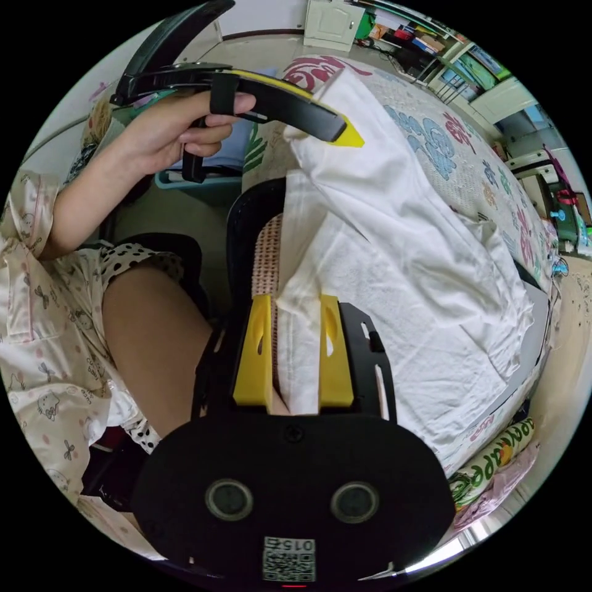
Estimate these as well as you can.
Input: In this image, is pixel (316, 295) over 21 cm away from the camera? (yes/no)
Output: No
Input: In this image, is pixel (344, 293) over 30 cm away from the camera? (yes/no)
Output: No
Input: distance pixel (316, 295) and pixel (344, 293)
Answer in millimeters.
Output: 26 mm
